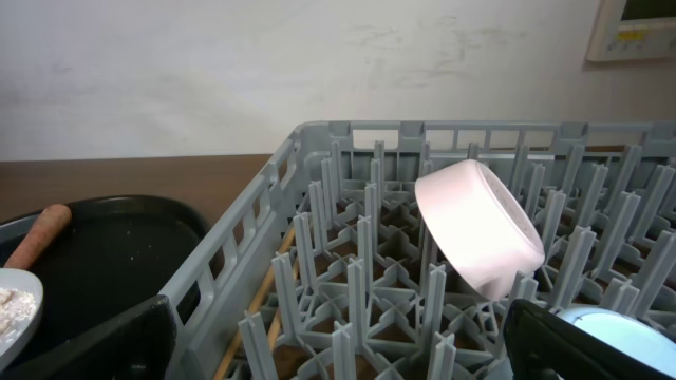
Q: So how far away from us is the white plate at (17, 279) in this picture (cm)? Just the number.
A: 35
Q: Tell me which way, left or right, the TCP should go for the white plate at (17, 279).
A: left
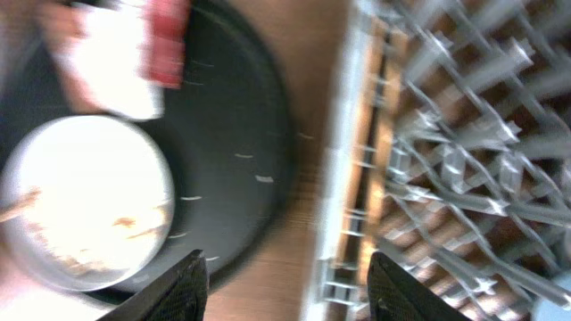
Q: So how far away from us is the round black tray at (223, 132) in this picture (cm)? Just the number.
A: 32
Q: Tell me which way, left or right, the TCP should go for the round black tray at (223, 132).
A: left
